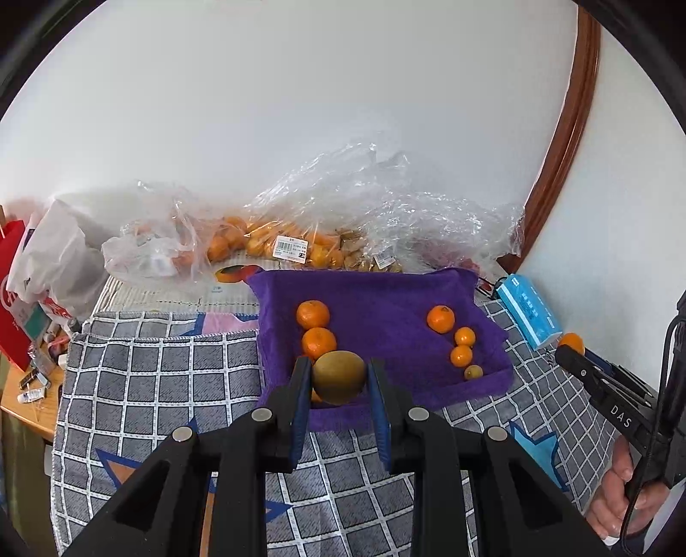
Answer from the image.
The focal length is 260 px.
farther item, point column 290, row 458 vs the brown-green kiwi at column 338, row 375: brown-green kiwi at column 338, row 375
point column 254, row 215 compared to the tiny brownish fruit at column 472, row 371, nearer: tiny brownish fruit at column 472, row 371
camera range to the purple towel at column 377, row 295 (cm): 41.2
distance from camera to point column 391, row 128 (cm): 40.7
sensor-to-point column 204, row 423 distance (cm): 22.1
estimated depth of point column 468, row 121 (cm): 40.7
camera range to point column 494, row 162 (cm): 48.3
